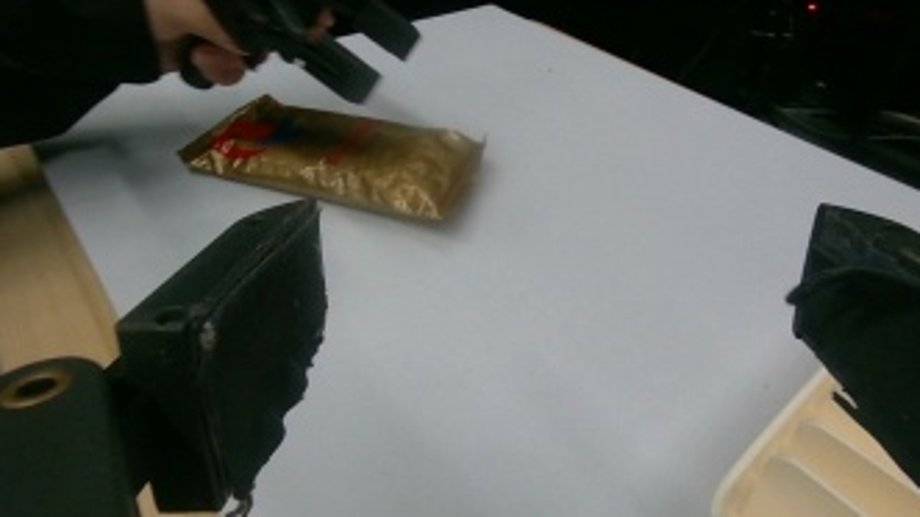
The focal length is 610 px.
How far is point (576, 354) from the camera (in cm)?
30.7
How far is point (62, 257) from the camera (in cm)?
36.1
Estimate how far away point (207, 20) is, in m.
0.36
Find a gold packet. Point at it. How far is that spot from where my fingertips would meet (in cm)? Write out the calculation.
Where the fingertips would meet: at (547, 243), depth ≈ 11.2 cm
Gold packet: at (368, 162), depth ≈ 39.0 cm
Forward = object depth − fingertip depth = 39.0 − 11.2 = 27.8 cm
Right of the fingertips ≈ -9.3 cm
Down from the fingertips ≈ -3.6 cm
Total distance = √(forward² + right² + down²) = √(27.8² + (-9.3)² + (-3.6)²) = 29.5 cm
